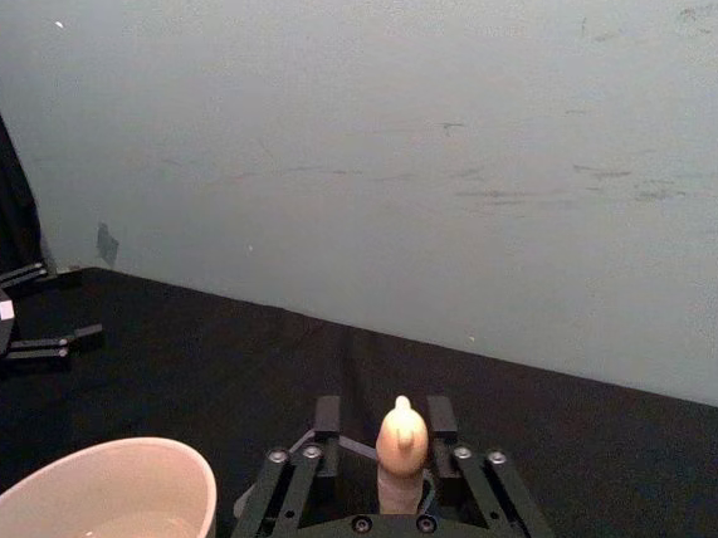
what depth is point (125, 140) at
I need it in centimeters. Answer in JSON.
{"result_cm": 67.3}
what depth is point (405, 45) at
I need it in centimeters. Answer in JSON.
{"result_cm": 41.3}
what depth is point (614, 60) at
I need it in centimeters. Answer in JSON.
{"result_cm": 33.8}
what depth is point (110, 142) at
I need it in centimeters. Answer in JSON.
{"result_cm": 69.6}
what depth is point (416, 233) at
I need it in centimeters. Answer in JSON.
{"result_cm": 47.7}
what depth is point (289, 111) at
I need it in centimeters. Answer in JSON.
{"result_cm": 50.4}
